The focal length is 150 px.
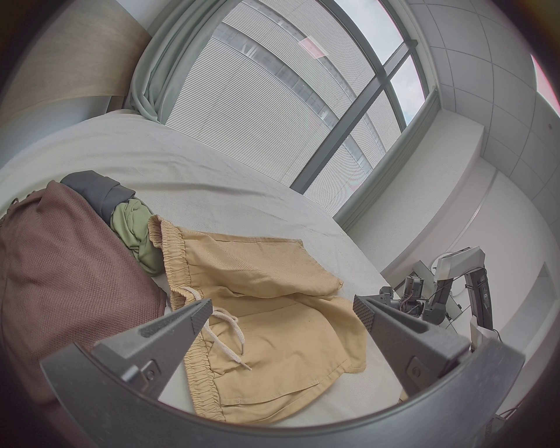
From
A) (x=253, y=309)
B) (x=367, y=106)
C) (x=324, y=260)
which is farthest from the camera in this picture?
(x=367, y=106)

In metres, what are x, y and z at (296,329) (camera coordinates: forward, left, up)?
(0.251, -0.033, -0.202)

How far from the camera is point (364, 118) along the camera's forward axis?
121.2 centimetres

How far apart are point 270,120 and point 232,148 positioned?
372 millimetres

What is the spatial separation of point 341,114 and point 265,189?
117.7 centimetres

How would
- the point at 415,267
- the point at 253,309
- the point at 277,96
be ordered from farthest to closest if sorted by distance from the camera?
the point at 415,267 > the point at 277,96 > the point at 253,309

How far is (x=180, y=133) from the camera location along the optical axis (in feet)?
2.449

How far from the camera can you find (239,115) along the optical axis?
930 millimetres

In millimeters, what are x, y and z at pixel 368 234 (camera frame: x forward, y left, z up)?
(1874, -1219, -131)

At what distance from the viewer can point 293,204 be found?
95.2cm

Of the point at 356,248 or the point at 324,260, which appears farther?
the point at 356,248

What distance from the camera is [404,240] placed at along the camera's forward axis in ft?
4.983

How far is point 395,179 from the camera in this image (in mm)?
1725

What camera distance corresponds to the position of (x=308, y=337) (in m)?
0.246

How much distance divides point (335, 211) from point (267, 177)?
1.120 metres

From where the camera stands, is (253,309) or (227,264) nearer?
(227,264)

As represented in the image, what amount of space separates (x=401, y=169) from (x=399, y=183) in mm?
214

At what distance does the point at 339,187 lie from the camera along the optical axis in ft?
5.496

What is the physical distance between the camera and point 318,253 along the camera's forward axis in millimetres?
601

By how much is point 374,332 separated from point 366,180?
199.9cm

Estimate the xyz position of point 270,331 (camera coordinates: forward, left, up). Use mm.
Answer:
(224, 15, -183)

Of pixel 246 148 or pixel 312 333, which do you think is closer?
pixel 312 333

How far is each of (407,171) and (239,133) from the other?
2.150 metres
